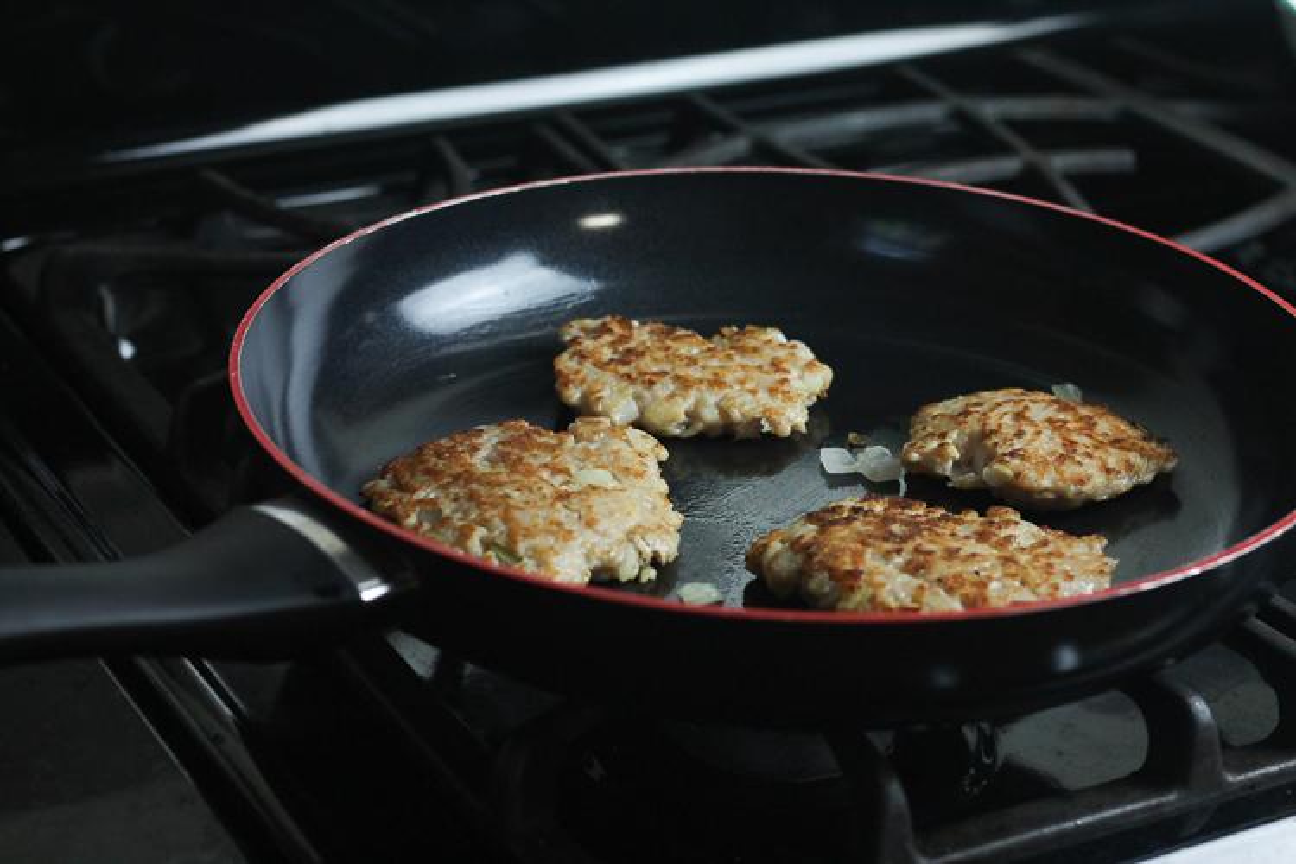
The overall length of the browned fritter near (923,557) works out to 0.09 meters.
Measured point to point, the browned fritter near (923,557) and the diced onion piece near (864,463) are 0.08 meters apart.
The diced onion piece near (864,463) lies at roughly 0.65 meters from the camera.
